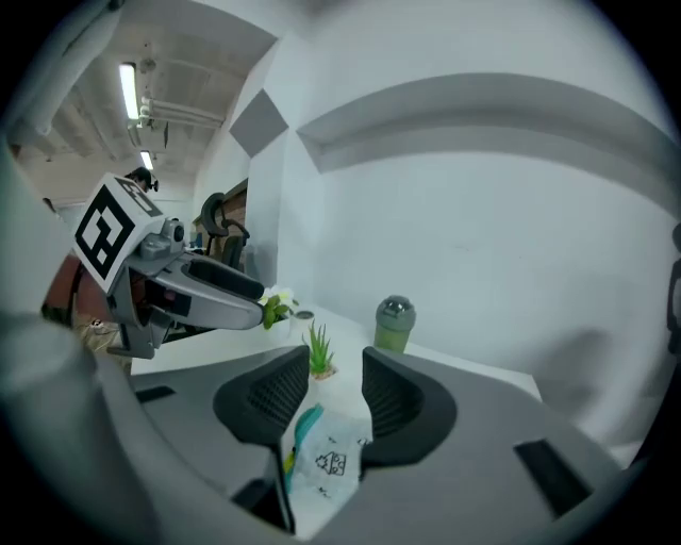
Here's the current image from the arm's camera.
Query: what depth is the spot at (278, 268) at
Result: approximately 24.5 in
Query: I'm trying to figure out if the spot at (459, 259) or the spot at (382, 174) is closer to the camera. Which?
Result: the spot at (459, 259)
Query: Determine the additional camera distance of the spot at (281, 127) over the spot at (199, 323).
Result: approximately 16.9 in
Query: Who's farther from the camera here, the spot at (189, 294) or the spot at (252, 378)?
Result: the spot at (189, 294)
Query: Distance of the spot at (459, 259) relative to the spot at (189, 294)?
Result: approximately 21.6 in
